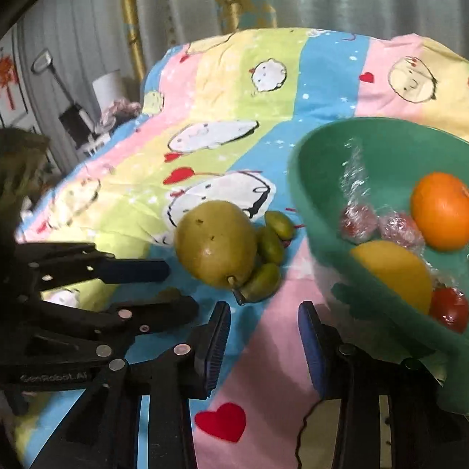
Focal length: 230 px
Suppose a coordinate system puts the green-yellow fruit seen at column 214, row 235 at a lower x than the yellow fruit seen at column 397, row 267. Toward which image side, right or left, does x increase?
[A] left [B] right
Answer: B
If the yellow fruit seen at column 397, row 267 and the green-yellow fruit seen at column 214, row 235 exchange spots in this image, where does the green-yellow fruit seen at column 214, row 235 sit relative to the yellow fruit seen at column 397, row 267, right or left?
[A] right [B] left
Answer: A
